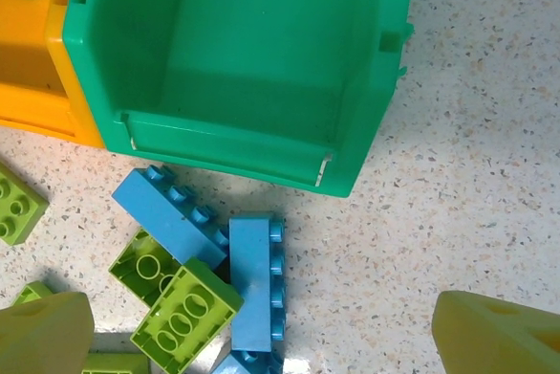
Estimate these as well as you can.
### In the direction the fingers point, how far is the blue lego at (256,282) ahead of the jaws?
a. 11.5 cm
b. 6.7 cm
b

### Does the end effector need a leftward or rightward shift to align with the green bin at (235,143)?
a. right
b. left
b

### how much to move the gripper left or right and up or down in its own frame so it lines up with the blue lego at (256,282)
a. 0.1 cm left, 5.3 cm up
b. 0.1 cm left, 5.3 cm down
b

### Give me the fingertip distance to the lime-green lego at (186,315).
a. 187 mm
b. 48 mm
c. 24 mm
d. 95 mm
d

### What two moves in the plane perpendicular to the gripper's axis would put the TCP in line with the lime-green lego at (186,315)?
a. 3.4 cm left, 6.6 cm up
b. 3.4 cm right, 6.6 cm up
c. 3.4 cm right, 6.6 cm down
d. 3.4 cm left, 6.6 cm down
d

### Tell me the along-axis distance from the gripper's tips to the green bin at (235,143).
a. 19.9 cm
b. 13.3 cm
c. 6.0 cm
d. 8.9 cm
d

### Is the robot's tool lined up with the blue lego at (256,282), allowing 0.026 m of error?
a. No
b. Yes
a

